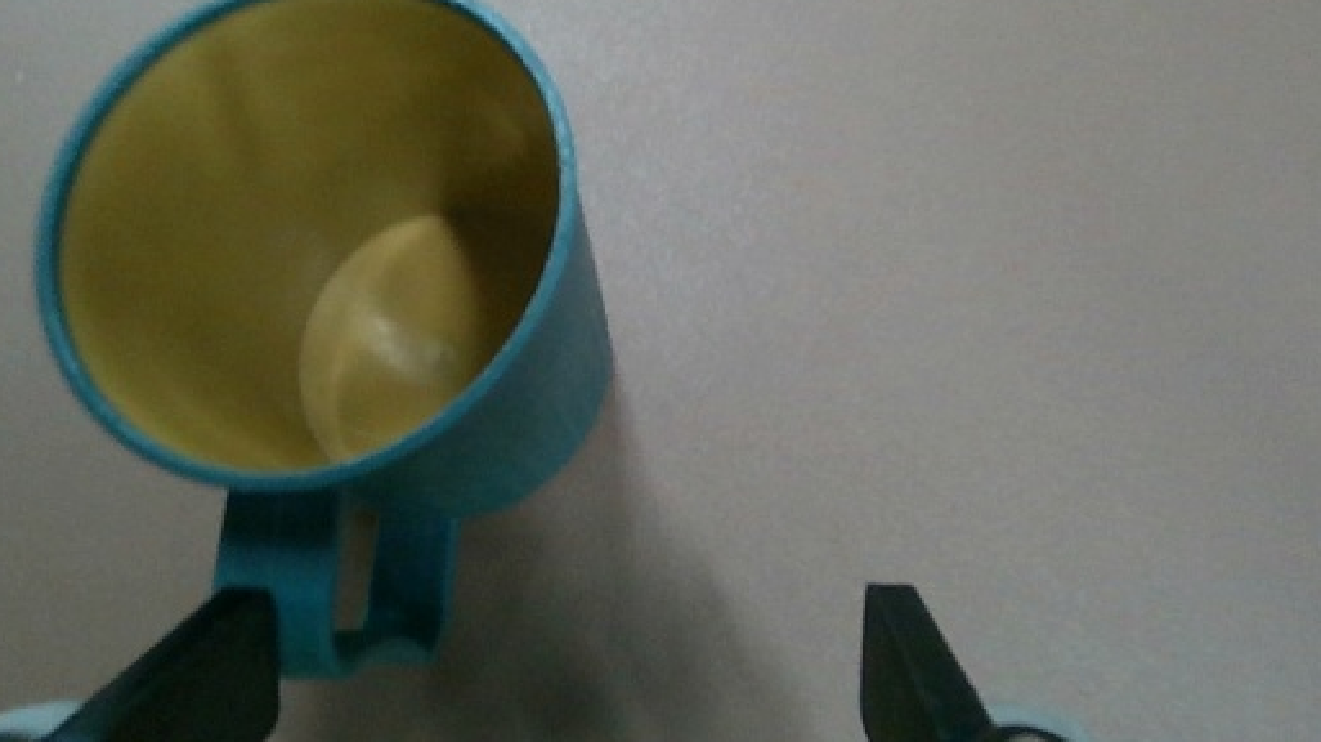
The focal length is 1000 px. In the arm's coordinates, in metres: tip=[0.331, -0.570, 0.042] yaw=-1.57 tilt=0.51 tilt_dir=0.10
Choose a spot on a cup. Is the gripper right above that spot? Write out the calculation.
Cup: pixel (320, 294)
Spot straight below the gripper: (602, 652)
Offset right in the picture ≈ -0.062 m
Offset up in the picture ≈ 0.077 m
Picture right, in the arm's axes = (cos(yaw), sin(yaw)) = (cos(-1.57), sin(-1.57)) = (0.001, -1.000)
Picture up, in the arm's axes = (-sin(yaw), cos(yaw)) = (1.000, 0.001)
Move = offset right × picture right + offset up × picture up = -0.062 × (0.001, -1.000) + 0.077 × (1.000, 0.001) = (0.077, 0.062) m
Goal = tip + move = (0.331, -0.570) + (0.077, 0.062) = (0.408, -0.508) m
Distance to move = √(0.077² + 0.062²) = 0.099 m
Lined up (within 0.02 m)? 0.099 ≥ 0.02, so no
